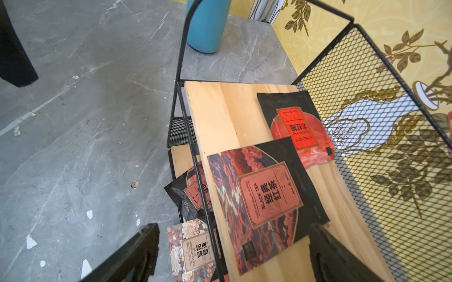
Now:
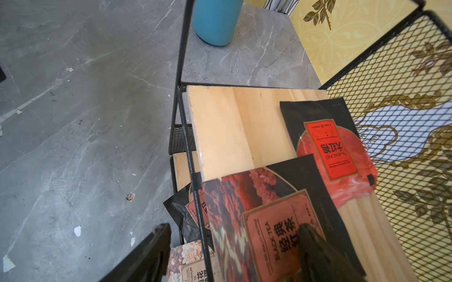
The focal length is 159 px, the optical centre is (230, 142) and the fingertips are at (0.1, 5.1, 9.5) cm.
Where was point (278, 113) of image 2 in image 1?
[256, 102]
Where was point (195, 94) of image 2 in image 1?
[191, 87]
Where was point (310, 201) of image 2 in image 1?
[288, 170]
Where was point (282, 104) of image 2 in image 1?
[259, 95]
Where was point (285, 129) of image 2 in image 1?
[262, 115]
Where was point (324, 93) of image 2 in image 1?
[294, 88]
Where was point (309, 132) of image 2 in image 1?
[280, 116]
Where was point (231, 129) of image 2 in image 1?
[219, 113]
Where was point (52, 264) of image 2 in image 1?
[69, 241]
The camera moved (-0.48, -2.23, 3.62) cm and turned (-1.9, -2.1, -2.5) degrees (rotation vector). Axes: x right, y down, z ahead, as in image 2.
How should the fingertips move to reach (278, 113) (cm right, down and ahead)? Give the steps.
In image 1: (256, 102)
Lens distortion: small, but non-square pixels can throw off triangulation
Estimated depth ≈ 13.3 cm
Right of the camera ≈ 4.0 cm
Down from the camera ≈ -2.2 cm
Offset = (right, down, depth) − fingertips = (4.0, -2.2, 13.3) − (0.1, 5.1, 9.5) = (3.9, -7.3, 3.8) cm
Between the fingers? no
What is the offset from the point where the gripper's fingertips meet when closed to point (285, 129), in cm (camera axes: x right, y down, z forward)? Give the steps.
In image 1: (262, 115)
Lens distortion: small
Without the rotation = (262, 115) rotated by (1.9, 2.1, 2.5) degrees = (270, 111)
Disparity in y = 111 − 129 = -18 px
Pixels from centre = 111 − 142 = -31 px
Depth = (focal length × move down − pixels from centre × move ahead) / disparity = (159 × (-2.23) − (-31) × 3.62) / (-18) = (-354.57 − (-112.22)) / (-18) = -242.35 / (-18) = 13.5 cm
Right of the camera = (x − centre x) × depth / focal length = (285 − 230) × 13.5 / 159 = 4.7 cm
Down from the camera = (y − centre y) × depth / focal length = (129 − 142) × 13.5 / 159 = -1.1 cm
Offset = (right, down, depth) − fingertips = (4.7, -1.1, 13.5) − (0.1, 5.1, 9.5) = (4.6, -6.2, 4.0) cm
Between the fingers? no
